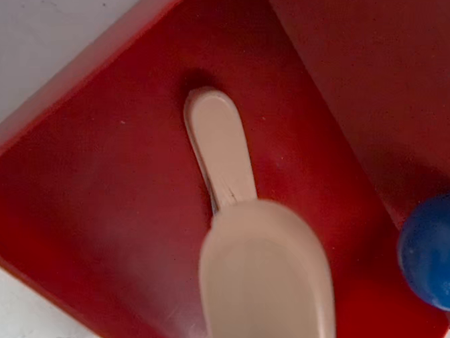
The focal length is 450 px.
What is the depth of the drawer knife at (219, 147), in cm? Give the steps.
True span ≈ 2.3 cm
Edges: (195, 155), (245, 139)
Apparent span = √((245 − 195)² + (155 − 139)²) = 52 px
Distance = focal length × true span ÷ apparent span = 450 × 2.3 ÷ 52 = 19.9 cm
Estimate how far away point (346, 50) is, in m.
0.117
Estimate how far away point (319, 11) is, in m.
0.113
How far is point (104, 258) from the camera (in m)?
0.180
